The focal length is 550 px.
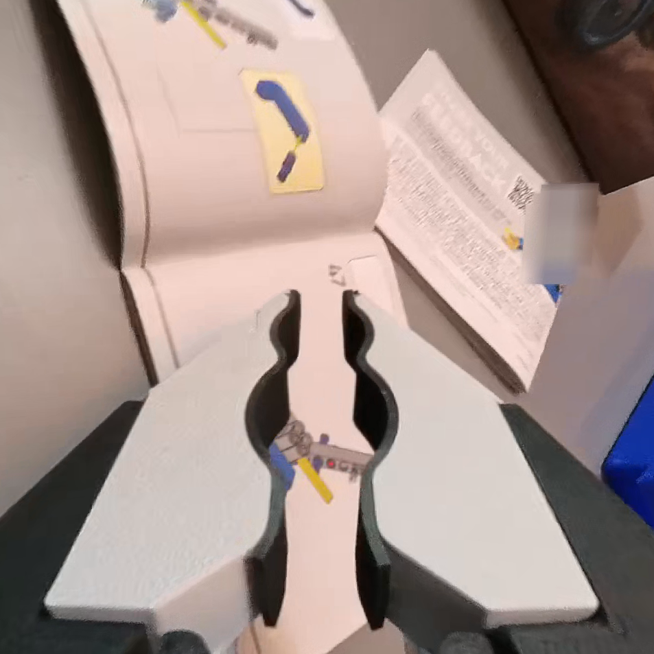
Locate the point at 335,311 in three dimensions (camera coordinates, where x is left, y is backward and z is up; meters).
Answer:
(-0.003, -0.202, 0.005)

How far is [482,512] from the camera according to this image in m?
0.074

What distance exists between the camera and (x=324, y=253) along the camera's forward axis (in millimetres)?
205

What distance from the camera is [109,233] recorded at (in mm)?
163

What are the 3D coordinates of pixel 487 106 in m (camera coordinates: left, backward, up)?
(-0.083, -0.293, 0.114)

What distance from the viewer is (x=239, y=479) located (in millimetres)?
79

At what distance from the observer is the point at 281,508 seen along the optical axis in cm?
7.4

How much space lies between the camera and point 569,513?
0.074 metres

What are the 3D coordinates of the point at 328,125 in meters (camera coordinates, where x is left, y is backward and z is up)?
(0.000, -0.190, 0.068)

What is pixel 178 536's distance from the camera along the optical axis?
0.070 metres

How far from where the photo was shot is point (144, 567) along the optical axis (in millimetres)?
66

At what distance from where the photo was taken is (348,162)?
0.644 feet
